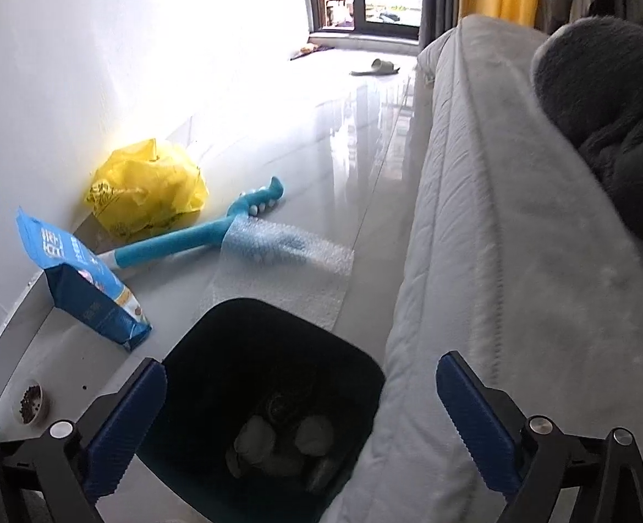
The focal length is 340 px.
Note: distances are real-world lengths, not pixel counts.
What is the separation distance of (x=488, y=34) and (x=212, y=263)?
851 millimetres

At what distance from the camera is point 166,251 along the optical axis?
755 millimetres

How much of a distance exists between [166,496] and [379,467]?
0.509m

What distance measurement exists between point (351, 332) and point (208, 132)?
0.972 m

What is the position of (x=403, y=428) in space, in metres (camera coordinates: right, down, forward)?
(0.049, 0.097, 0.177)

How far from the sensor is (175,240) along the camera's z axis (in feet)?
2.481

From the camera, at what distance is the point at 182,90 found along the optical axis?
40.27 inches

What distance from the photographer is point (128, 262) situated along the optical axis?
72.5 cm

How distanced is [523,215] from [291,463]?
1.592 feet

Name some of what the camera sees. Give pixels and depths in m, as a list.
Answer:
- yellow plastic bag (147, 191): 0.771 m
- small dish (31, 400): 0.527 m
- blue packet (80, 285): 0.474 m
- bubble wrap sheet (290, 267): 0.743 m
- dark bin (219, 357): 0.393 m

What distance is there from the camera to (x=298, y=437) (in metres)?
0.497

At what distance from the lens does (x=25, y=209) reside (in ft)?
1.911

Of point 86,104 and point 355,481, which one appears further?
point 86,104

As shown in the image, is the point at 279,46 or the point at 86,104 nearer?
the point at 86,104

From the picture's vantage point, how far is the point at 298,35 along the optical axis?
5.659 ft

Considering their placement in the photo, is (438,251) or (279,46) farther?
(279,46)

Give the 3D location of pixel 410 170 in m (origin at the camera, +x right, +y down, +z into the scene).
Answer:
(0.270, -0.270, 0.969)

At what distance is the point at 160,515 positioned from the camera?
0.424 metres
